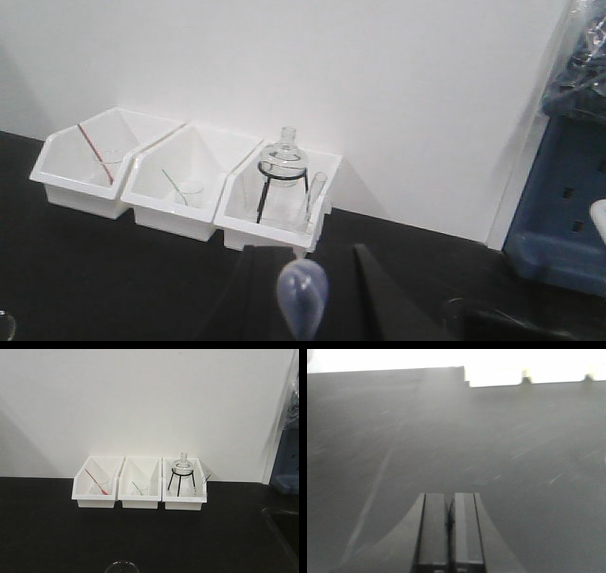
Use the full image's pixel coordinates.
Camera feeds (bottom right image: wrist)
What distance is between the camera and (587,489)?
11.51 inches

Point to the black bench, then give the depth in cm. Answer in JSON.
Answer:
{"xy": [400, 442], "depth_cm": 41.4}

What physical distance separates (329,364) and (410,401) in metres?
0.43

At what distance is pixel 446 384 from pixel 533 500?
0.46m

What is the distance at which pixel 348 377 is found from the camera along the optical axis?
763 millimetres

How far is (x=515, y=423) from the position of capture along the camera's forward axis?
433 mm

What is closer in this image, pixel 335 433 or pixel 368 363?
pixel 335 433

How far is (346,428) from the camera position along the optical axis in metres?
0.47

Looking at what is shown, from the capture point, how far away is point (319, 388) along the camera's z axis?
67.3 cm

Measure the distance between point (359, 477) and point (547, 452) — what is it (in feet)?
0.94

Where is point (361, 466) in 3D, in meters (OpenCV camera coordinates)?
(-0.140, 0.025, 0.362)

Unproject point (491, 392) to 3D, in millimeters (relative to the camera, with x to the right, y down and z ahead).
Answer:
(99, -144, 568)

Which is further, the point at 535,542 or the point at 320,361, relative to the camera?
the point at 320,361

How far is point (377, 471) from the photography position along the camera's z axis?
35.1 cm

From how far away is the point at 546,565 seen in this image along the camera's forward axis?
0.726ft

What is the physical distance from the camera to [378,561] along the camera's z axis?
6.5 centimetres

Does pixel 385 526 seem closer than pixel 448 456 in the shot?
Yes

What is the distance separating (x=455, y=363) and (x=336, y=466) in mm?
586
